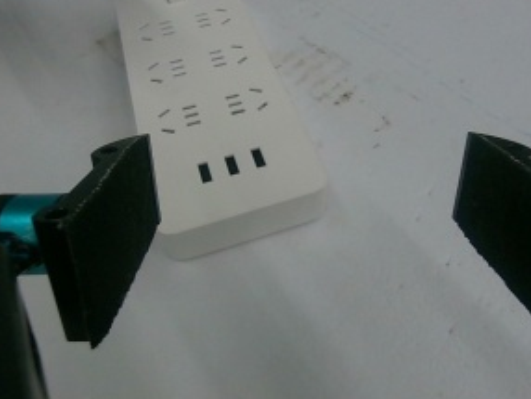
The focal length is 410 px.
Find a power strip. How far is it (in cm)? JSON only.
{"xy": [240, 175], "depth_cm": 20.1}
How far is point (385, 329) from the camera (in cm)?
18.7
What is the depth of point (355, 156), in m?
0.243
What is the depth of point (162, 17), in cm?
27.8
